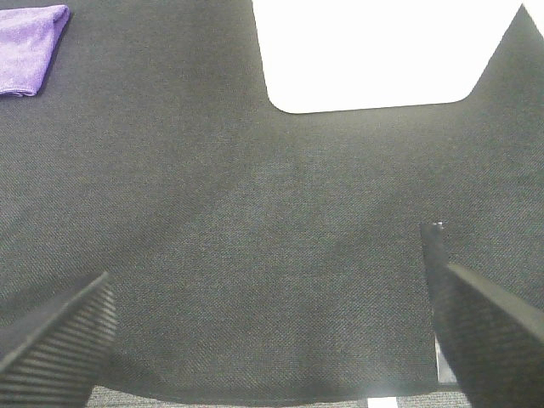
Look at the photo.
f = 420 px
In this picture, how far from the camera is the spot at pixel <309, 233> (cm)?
37.9 centimetres

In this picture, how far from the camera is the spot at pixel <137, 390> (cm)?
31.2 centimetres

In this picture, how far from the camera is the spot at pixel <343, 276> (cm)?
35.5 centimetres

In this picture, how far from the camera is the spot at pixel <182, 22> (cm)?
55.2 centimetres

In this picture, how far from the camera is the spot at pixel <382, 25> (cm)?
35.6 centimetres

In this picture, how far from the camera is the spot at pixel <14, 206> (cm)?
40.3 centimetres

